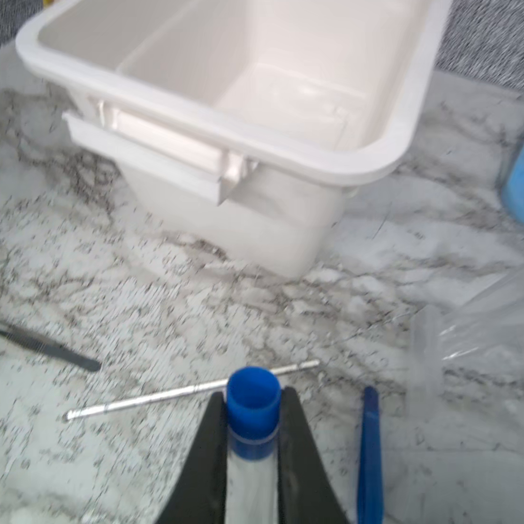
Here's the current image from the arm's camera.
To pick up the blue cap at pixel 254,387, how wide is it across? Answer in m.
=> 0.014 m
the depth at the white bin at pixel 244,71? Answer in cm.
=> 44.1 cm
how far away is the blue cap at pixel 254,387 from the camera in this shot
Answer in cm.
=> 9.0 cm
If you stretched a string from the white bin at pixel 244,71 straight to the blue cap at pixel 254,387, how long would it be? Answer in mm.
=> 429 mm
